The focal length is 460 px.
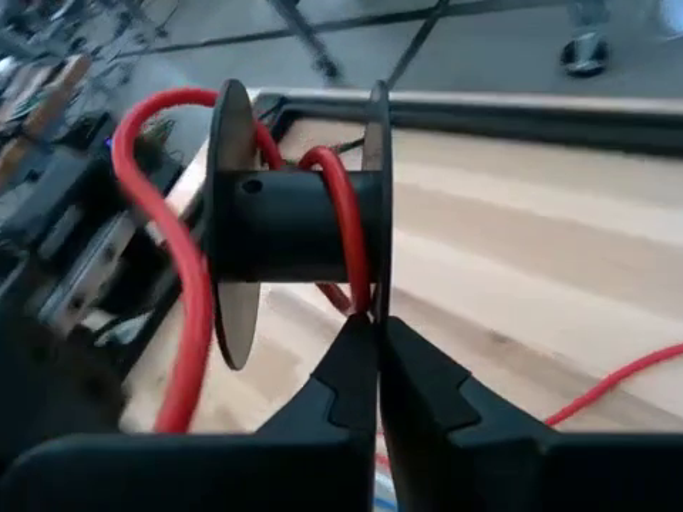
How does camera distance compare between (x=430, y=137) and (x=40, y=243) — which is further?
(x=430, y=137)

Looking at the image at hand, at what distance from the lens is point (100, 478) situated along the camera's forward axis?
34mm

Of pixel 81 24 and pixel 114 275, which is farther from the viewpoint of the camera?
pixel 81 24

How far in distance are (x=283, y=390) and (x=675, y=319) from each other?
26.9 centimetres

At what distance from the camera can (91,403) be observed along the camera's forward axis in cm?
12.9

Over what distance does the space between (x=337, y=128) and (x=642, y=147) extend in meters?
0.290

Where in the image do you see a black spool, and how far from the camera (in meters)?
(295, 221), 0.112 meters

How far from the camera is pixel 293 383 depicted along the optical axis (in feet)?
1.217

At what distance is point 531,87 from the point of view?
1373mm

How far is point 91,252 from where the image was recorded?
0.149m

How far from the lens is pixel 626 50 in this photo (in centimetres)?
123.6

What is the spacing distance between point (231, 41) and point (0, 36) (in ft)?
5.989

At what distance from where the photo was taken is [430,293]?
0.335 m

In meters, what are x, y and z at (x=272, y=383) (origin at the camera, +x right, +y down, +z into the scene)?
(-0.058, 0.106, 0.384)

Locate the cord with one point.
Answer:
(345,214)

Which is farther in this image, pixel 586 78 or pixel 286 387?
pixel 586 78

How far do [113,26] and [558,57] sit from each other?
4232 mm

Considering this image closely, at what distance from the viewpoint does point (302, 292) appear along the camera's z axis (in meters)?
0.415

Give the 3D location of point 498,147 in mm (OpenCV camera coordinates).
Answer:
(123, -85, 360)
